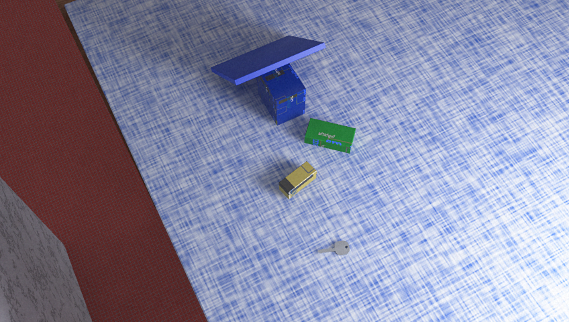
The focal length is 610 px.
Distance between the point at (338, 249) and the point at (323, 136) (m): 0.180
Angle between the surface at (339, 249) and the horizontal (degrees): 1
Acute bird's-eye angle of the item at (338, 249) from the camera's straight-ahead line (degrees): 82
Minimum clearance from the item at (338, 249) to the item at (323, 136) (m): 0.146
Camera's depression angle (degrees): 62
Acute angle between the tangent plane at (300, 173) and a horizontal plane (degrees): 0
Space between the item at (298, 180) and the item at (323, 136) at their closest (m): 0.042
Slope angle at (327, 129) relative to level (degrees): 0
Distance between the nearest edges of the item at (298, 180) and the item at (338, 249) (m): 0.092
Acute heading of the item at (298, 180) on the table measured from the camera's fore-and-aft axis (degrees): 50
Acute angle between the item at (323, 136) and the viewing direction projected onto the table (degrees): 74
